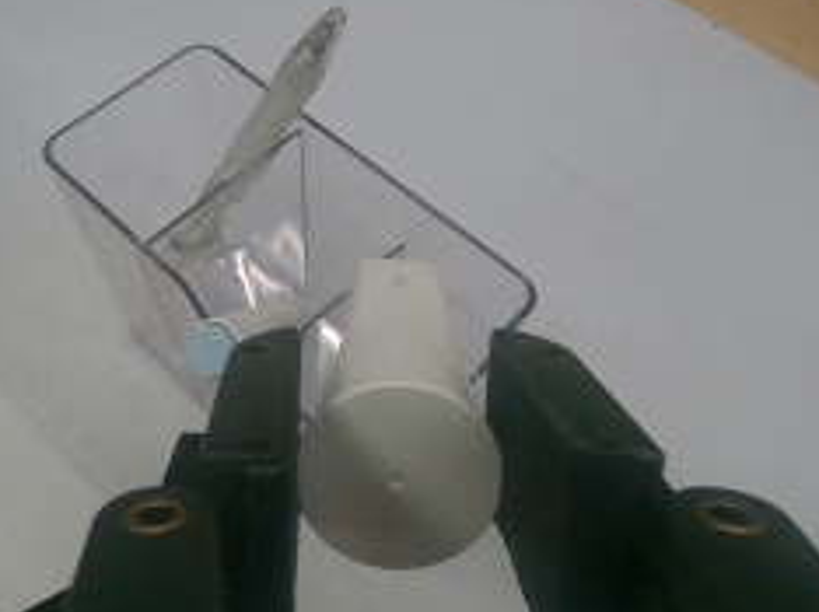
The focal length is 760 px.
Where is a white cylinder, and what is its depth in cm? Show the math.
Pixel: (400, 459)
Opposite edges: (320, 414), (477, 414)
Apparent span = 477 - 320 = 157 px
Real span ≈ 1.6 cm
Distance from the camera = focal length · real span / apparent span = 760 · 1.6 / 157 = 7.7 cm
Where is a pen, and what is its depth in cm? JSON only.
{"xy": [302, 68], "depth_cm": 19.6}
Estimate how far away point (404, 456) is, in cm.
8.0
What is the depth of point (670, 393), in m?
0.284
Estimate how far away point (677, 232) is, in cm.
31.9
